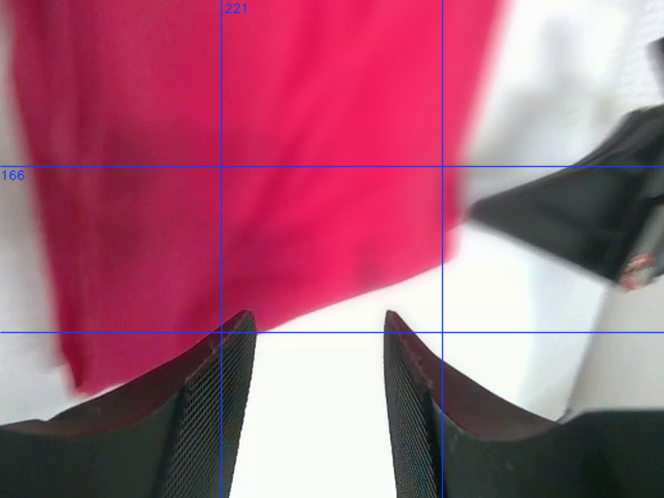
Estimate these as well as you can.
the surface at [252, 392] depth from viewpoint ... 27.0 cm
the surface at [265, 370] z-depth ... 27.2 cm
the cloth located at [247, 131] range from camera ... 21.2 cm
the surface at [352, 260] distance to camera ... 28.5 cm
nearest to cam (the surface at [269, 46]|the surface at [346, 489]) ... the surface at [269, 46]
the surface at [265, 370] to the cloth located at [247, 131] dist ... 13.0 cm
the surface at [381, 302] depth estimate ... 33.2 cm
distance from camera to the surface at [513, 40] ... 35.8 cm
